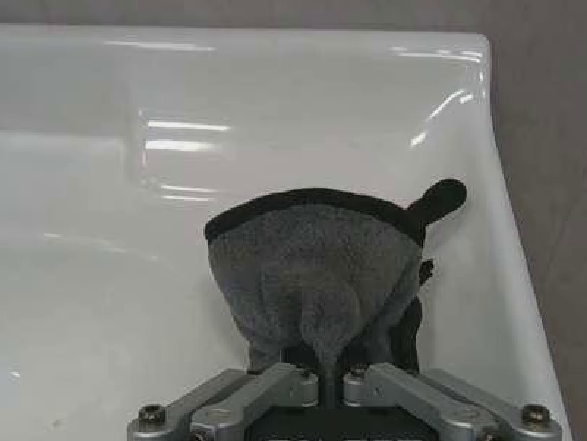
need distance the spot at pixel column 488, row 207 to the spot at pixel column 91, row 328
Measure in meters. A rough figure will do.
0.24
Which has the lower depth value, the spot at pixel column 91, row 328 or the spot at pixel column 144, row 434?
spot at pixel column 144, row 434
the spot at pixel column 482, row 62 or the spot at pixel column 488, row 207 nearer to camera
spot at pixel column 488, row 207
How far off is the spot at pixel column 545, row 304 from whoever took this picture, in meters? A rough figure will do.
0.50
Is the spot at pixel column 543, row 295 more than 0.3 metres from where the picture was taken?
yes
What is the direct line distance between the spot at pixel column 144, row 434 and the spot at pixel column 545, row 304, in meters? A rough figure will do.
0.46
